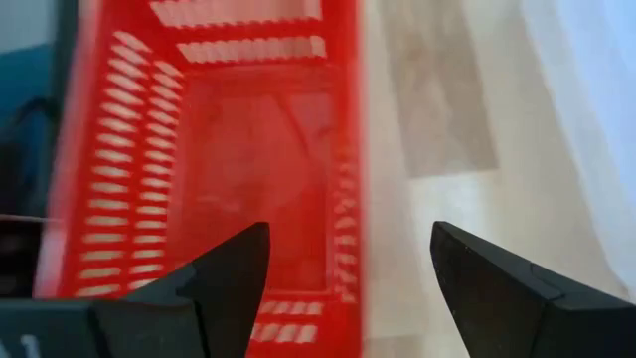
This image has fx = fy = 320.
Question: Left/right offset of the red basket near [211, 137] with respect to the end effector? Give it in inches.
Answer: 2.8 in to the left

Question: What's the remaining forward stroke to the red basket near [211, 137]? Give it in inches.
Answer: 3.3 in

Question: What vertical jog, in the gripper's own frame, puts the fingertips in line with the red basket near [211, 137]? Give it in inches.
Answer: 0.6 in up

